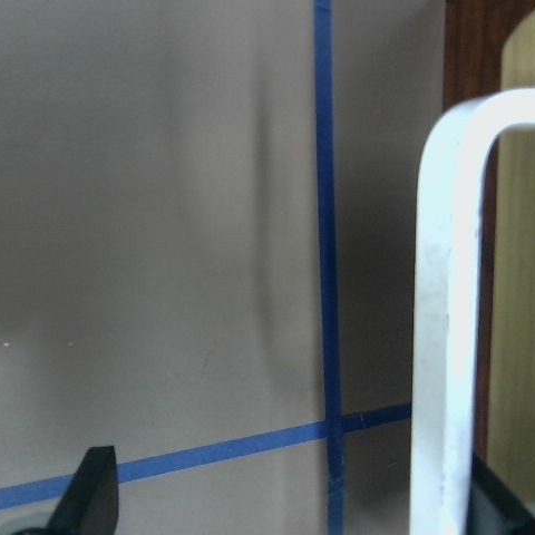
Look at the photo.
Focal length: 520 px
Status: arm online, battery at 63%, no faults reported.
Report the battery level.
63%
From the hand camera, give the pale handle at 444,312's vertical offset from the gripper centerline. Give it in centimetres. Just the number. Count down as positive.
-5.0
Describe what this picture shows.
A close view of a flat greyish-beige surface marked with crossing strips of tape, with a curved white object and a strip of dark brown on the right and black gripper parts at the bottom edge.
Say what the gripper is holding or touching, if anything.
I can't tell for certain, but a curved white object is right beside the dark gripper finger on the right.
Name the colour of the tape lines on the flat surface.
Dark blue
